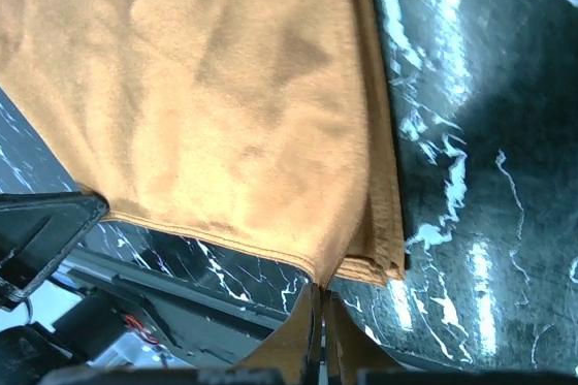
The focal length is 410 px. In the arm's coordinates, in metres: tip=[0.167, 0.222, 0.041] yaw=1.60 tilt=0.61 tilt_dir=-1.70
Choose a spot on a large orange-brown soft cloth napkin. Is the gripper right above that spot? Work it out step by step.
Large orange-brown soft cloth napkin: pixel (224, 117)
Spot straight below the gripper: (360, 256)
Offset right in the image ≈ -0.064 m
Offset up in the image ≈ 0.043 m
Image right, in the arm's axes = (cos(yaw), sin(yaw)) = (cos(1.60), sin(1.60)) = (-0.029, 1.000)
Image up, in the arm's axes = (-sin(yaw), cos(yaw)) = (-1.000, -0.029)
Move = offset right * image right + offset up * image up = -0.064 * (-0.029, 1.000) + 0.043 * (-1.000, -0.029) = (-0.041, -0.065) m
Target = tip + move = (0.167, 0.222) + (-0.041, -0.065) = (0.126, 0.157) m
Distance to move = sqrt((-0.041)^2 + (-0.065)^2) = 0.077 m
Lined up (within 0.02 m)? 0.077 >= 0.02, so no
